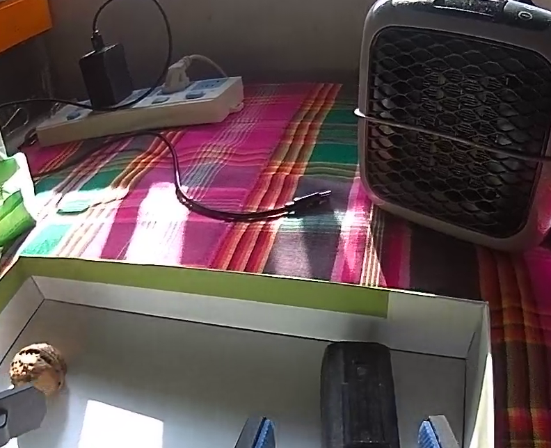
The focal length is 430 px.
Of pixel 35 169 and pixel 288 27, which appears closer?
pixel 35 169

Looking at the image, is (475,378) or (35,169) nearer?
(475,378)

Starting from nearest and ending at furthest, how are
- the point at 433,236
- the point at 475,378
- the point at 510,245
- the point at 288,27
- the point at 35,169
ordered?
the point at 475,378 → the point at 510,245 → the point at 433,236 → the point at 35,169 → the point at 288,27

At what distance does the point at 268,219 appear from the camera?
0.260 m

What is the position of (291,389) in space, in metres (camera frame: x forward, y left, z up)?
(0.161, -0.006, -0.065)

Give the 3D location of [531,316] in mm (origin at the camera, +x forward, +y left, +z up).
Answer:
(175, -122, -40)

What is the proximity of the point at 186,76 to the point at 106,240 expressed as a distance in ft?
0.813

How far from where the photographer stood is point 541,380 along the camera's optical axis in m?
0.147

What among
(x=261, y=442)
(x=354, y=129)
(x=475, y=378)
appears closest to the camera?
(x=261, y=442)

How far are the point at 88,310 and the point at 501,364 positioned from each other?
0.210 meters

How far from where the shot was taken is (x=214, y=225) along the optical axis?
0.264 meters

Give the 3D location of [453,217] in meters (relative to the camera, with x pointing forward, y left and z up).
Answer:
(0.211, -0.092, 0.006)

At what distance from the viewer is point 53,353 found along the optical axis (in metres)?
0.175

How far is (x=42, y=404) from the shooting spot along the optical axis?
140mm

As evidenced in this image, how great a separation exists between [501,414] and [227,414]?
11.1cm

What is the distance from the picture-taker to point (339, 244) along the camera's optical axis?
9.15 inches

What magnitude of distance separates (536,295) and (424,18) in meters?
0.147

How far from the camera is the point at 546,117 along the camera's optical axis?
156mm

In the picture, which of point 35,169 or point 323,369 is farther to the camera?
point 35,169

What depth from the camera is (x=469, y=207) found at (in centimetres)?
20.2

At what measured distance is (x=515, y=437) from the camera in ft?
0.422

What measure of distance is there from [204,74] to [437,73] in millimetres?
355

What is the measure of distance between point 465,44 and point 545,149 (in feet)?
0.194
